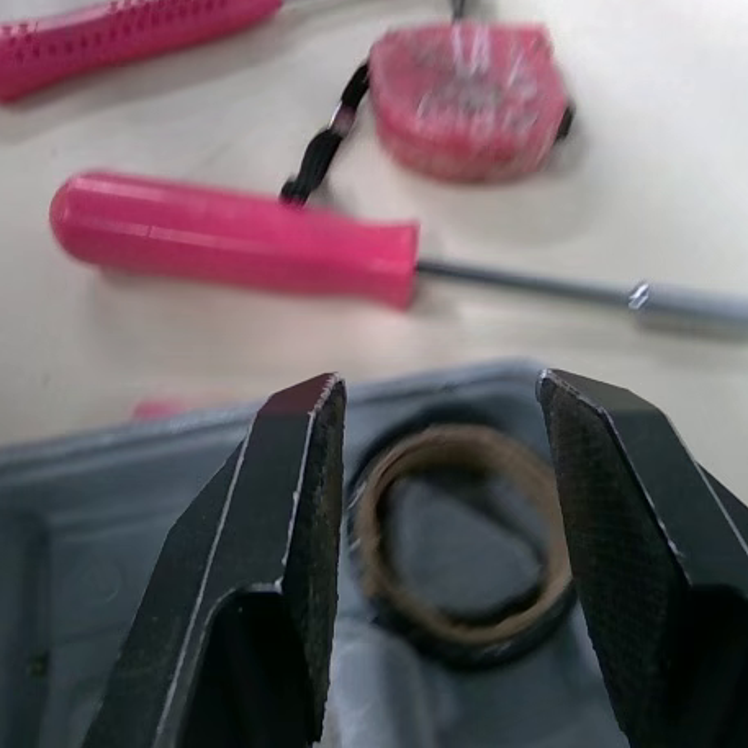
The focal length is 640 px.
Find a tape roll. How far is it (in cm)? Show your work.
Position in the image: (454, 640)
Opposite edges: (439, 426), (480, 667)
Apparent size = √((480 − 439)² + (667 − 426)²) = 244 px
Physical size ≈ 4.0 cm
Distance from the camera = focal length × physical size ÷ apparent size = 640 × 4.0 ÷ 244 = 10.5 cm
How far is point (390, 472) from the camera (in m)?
0.114
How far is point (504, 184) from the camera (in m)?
0.167
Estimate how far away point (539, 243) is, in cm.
15.6
